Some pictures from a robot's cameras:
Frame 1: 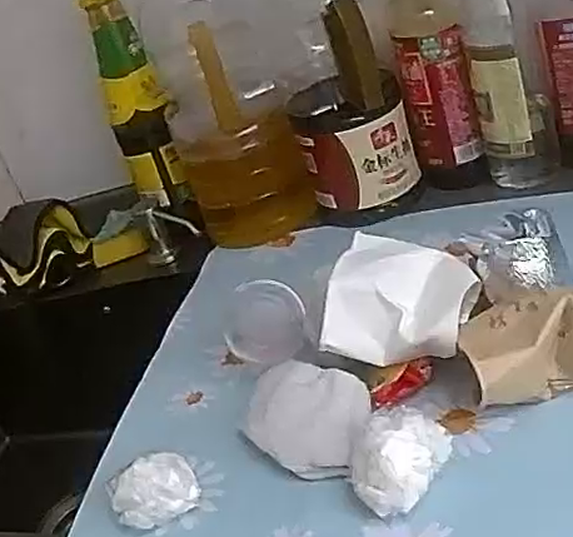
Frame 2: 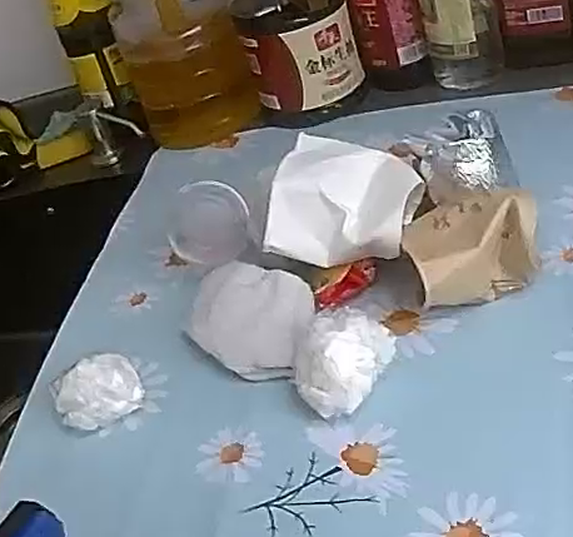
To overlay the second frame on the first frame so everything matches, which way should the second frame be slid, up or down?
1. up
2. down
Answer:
2
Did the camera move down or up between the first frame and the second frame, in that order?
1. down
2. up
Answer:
1
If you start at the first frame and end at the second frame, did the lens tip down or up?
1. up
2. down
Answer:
2
